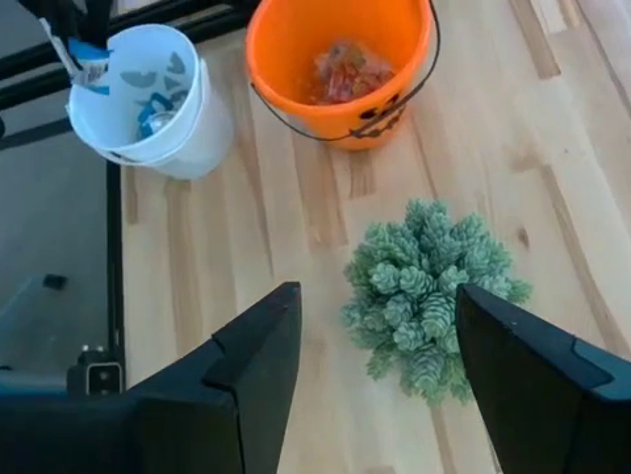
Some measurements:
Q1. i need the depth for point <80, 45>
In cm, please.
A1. 36.2

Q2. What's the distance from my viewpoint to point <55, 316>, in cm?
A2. 155.2

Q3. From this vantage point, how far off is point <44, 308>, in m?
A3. 1.576

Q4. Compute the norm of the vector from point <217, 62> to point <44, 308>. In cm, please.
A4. 138.6

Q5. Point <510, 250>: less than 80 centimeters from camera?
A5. Yes.

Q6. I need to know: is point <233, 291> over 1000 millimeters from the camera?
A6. No.

